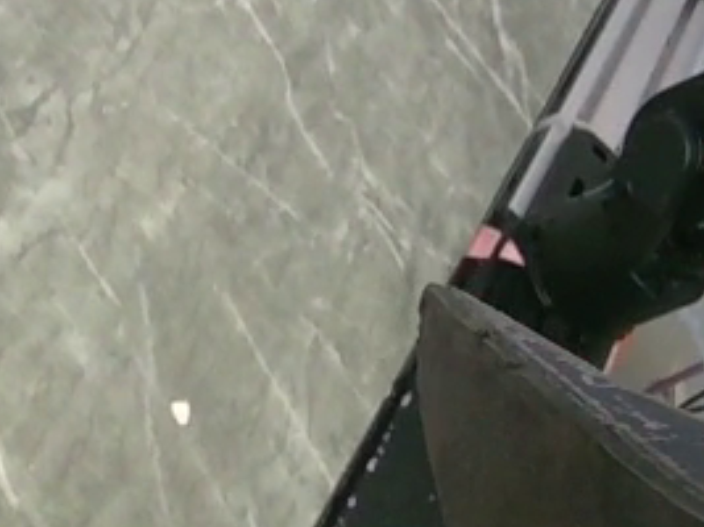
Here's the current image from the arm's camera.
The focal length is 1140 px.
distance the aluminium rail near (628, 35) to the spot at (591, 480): 0.68 meters
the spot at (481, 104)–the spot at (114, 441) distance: 0.30 meters
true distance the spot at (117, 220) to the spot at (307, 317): 0.10 meters
